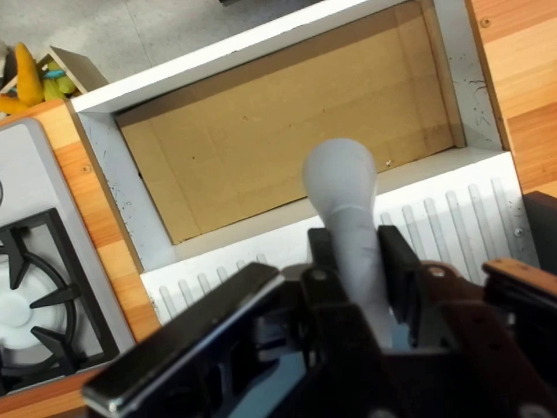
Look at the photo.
Operator: How far does the camera sit from the surface at (373, 336)? Measure in cm.
Robot: Along the camera's viewing axis, the surface at (373, 336) is 9 centimetres out.
Operator: Going by depth from the camera, is the surface at (406, 129) the nearer one relative to the surface at (9, 139)? Reply YES or NO.
Robot: NO
Operator: does the surface at (170, 19) sit further than 50 centimetres away from the lens
Reply YES or NO.
Robot: YES
Operator: Any idea how far the surface at (9, 139) is from the surface at (166, 137)? Measure in cm.
Robot: Straight-line distance, the surface at (9, 139) to the surface at (166, 137): 14 centimetres.
Operator: Does the surface at (166, 137) appear deeper in the image than the surface at (527, 253)? Reply YES or NO.
Robot: YES
Operator: Quick one: depth of the surface at (155, 281)? Measure in cm.
Robot: From where the picture was taken, the surface at (155, 281) is about 39 centimetres away.
Operator: Please estimate how far the surface at (406, 129) lies from the surface at (527, 253). Measure in cm.
Robot: As the crow flies, the surface at (406, 129) to the surface at (527, 253) is 16 centimetres.
